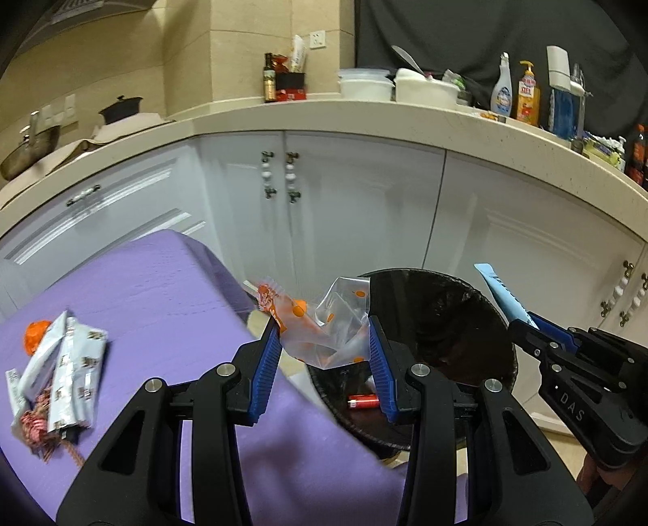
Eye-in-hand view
Question: The spot at pixel [216, 463] is how far from the camera? [mm] No need to be exact.
Answer: 39

Question: The spot at pixel [332, 92] is how far from the camera? [mm] No need to be exact.
Answer: 894

Question: The spot at pixel [208, 71] is how far from the camera? [mm] No need to be exact.
Answer: 644

Question: The spot at pixel [472, 115] is how far from the camera? [mm] No need to be exact.
Answer: 257

Question: The spot at pixel [198, 288] is how far from the camera? [mm] No need to be exact.
Answer: 242

Question: The spot at pixel [309, 174] is how far from the camera? [mm] No need to be exact.
Answer: 514

Question: How long would a straight line from the spot at pixel [208, 71] to the spot at pixel [472, 115] be? [mm] No need to be exact.
Answer: 894

Question: Camera distance of the spot at pixel [457, 246]? [mm] No need to be exact.
Answer: 402

